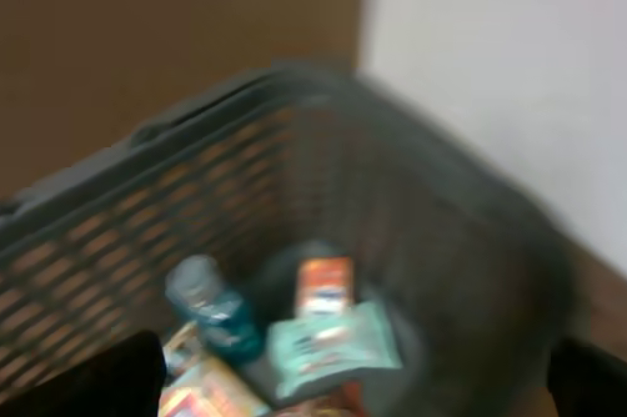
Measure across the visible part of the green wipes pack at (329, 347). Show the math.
True size ≈ 13.2 cm
Endpoints: (273, 362), (391, 331)
Size in pixels = sqrt((391 - 273)^2 + (362 - 331)^2) = 122 px
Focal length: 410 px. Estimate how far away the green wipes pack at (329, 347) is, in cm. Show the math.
Depth = focal length * true size / size in pixels = 410 * 13.2 / 122 = 44.4 cm
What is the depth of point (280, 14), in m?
0.555
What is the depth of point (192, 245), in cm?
39.1
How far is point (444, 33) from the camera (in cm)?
57.5
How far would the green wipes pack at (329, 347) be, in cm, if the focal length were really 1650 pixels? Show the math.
Depth = focal length * true size / size in pixels = 1650 * 13.2 / 122 = 178.5 cm
